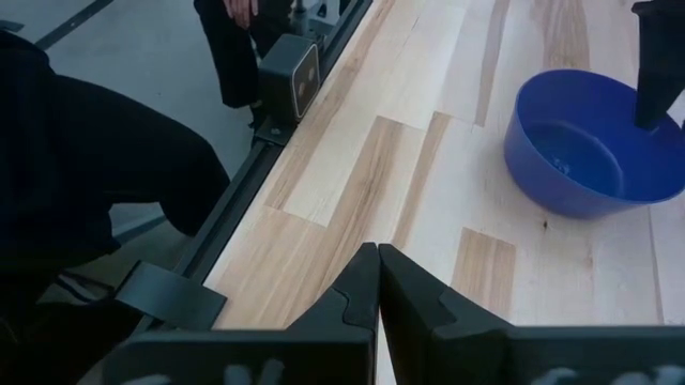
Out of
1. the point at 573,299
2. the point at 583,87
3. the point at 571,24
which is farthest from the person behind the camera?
the point at 571,24

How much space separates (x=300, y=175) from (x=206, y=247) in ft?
0.26

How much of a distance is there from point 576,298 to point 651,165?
122mm

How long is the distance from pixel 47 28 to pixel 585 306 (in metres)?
2.19

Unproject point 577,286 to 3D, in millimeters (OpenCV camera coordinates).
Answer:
(150, 58, 220)

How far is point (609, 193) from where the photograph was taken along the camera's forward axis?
0.853 ft

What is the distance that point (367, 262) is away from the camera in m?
0.09

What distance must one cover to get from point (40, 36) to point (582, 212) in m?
2.13

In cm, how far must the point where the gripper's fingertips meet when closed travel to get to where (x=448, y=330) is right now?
5.3

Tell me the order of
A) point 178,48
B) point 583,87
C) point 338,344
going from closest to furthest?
point 338,344 < point 583,87 < point 178,48

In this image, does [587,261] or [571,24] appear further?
[571,24]

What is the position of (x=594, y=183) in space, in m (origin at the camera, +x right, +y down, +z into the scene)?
(0.193, -0.009, 0.264)

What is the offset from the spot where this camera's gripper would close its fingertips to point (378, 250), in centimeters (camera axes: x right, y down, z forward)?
(-0.1, -0.2, -1.0)

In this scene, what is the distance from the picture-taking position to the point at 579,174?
268 mm

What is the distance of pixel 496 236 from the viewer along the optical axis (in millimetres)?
234

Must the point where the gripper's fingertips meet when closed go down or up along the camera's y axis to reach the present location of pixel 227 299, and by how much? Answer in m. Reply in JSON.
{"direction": "down", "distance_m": 0.042}

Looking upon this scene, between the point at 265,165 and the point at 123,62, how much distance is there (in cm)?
160.6

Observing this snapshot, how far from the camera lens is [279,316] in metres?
0.20

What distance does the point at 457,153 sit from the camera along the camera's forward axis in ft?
0.88

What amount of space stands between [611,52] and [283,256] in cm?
38.9

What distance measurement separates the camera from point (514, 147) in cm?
24.9

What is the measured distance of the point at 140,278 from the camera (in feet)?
0.63

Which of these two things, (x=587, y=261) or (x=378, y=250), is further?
(x=587, y=261)

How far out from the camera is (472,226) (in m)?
0.24

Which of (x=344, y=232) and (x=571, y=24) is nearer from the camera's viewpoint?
(x=344, y=232)

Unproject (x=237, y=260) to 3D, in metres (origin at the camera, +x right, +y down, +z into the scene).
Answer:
(-0.065, 0.040, 0.211)

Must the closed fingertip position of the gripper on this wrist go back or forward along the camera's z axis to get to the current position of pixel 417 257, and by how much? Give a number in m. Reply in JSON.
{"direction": "forward", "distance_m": 0.113}
